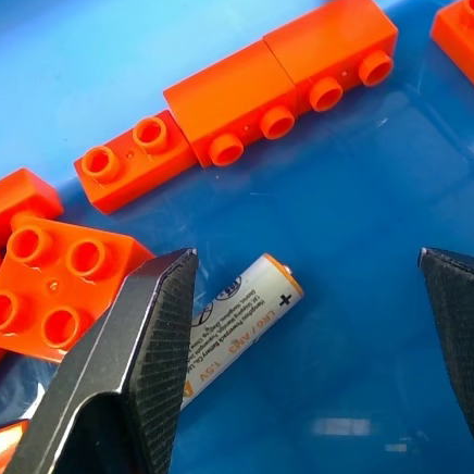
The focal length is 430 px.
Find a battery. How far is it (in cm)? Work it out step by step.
Position in the image: (234, 326)
Edge pixels: (206, 307), (245, 349)
Apparent size = √((245 - 206)² + (349 - 307)²) = 57 px
Actual size ≈ 1.4 cm
Depth = focal length · actual size / apparent size = 430 · 1.4 / 57 = 10.6 cm
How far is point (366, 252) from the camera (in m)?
0.111
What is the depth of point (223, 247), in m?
0.118
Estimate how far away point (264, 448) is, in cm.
9.9
